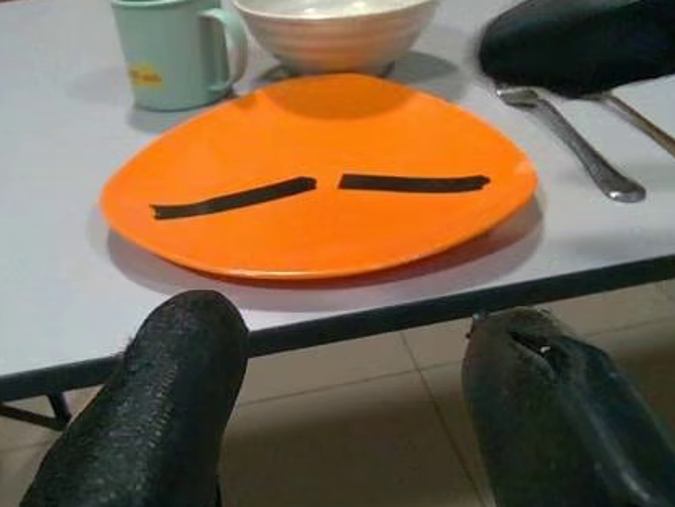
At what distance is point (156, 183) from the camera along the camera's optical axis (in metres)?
0.373

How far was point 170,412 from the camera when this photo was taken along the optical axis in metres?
0.066

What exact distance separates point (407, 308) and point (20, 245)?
213 millimetres

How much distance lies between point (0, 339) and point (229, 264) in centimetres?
11.0

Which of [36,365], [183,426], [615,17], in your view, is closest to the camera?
[183,426]

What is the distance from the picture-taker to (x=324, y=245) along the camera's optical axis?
0.326 meters

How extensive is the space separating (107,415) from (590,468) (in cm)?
4.8

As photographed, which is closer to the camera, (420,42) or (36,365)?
(36,365)

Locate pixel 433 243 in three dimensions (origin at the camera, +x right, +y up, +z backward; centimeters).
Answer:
(4.4, 0.4, -31.3)

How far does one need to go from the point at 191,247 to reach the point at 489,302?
0.470 ft

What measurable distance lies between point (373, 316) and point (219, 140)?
0.605 ft

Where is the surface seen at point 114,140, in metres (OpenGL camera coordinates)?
(-0.155, 0.078, -0.452)

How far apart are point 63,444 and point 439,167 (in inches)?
13.29

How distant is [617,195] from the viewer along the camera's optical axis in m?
0.362

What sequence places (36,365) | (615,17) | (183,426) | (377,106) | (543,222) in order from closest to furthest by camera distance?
1. (183,426)
2. (615,17)
3. (36,365)
4. (543,222)
5. (377,106)

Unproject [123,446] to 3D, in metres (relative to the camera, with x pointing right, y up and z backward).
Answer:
(-0.020, -0.018, -0.061)

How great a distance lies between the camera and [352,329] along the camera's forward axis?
0.296 meters

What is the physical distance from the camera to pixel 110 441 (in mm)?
61

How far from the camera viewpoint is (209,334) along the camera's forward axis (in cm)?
8.0

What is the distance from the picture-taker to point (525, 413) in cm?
7.9

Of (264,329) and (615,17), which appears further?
(264,329)

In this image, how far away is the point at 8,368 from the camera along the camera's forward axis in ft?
0.904

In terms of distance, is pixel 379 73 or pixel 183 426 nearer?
pixel 183 426
